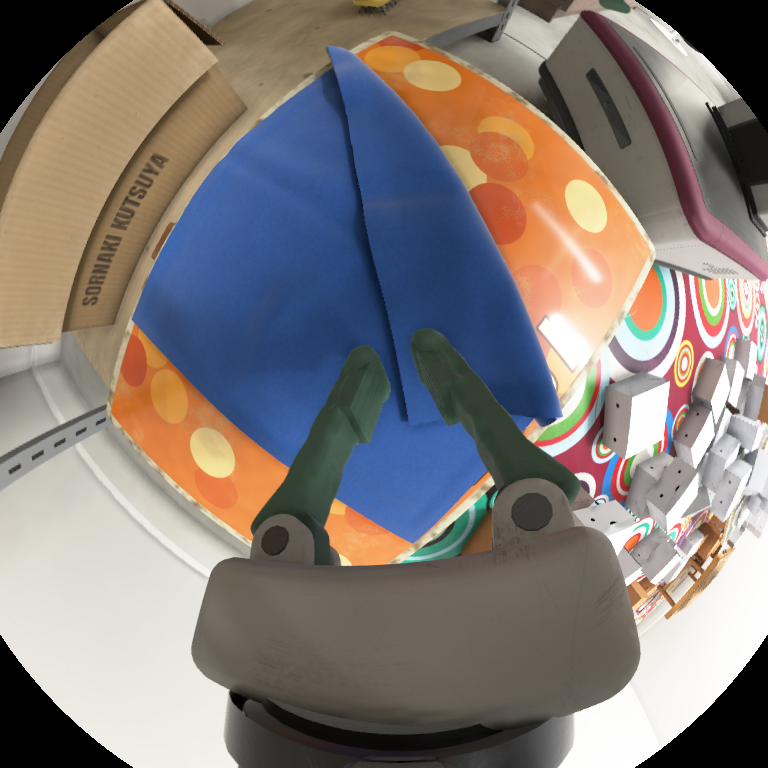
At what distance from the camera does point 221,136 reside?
20.3cm

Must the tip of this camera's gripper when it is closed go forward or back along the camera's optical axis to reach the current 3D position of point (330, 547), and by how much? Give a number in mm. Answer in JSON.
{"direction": "back", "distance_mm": 60}

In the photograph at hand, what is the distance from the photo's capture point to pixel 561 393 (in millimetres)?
189

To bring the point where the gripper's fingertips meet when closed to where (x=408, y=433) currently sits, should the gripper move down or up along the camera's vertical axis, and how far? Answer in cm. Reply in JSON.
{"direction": "down", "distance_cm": 4.5}

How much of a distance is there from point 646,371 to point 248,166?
2.236 feet

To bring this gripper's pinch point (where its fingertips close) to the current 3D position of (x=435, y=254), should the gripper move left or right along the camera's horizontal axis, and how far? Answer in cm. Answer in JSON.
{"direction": "right", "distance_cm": 2.2}

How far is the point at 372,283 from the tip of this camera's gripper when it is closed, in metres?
0.064

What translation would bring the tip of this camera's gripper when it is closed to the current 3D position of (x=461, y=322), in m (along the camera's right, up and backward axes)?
(0.038, 0.026, -0.021)

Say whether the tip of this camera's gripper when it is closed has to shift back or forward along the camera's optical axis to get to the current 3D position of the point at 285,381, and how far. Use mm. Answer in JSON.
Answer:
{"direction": "forward", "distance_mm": 47}

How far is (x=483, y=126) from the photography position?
0.137m

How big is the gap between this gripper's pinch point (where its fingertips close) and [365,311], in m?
0.054

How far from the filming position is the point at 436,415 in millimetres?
181

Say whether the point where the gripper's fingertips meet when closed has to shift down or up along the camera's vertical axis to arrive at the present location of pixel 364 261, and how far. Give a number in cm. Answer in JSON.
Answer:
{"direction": "up", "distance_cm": 6.7}

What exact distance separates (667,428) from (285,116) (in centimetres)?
86.8

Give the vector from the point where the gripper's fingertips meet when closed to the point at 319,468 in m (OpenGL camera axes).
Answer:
(-0.029, -0.038, 0.049)

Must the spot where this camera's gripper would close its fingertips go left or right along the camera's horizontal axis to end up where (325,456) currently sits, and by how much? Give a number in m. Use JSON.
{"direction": "left", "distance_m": 0.028}

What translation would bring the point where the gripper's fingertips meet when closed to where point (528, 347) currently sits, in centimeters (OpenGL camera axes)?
(7.6, 1.1, -0.9)

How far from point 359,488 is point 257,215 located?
215mm

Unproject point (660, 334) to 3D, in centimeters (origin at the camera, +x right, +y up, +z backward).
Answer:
(56.7, 10.2, -35.7)

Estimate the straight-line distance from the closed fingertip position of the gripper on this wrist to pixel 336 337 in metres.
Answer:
0.059
